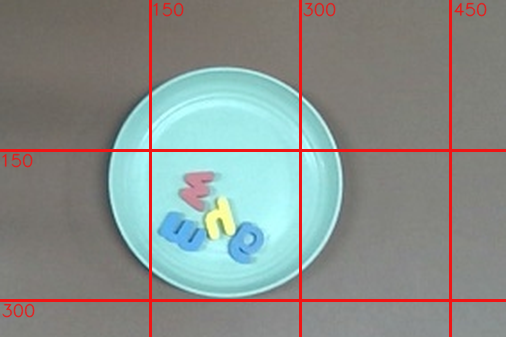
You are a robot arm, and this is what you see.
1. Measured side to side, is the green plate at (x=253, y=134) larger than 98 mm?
yep
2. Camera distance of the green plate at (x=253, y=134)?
617 mm
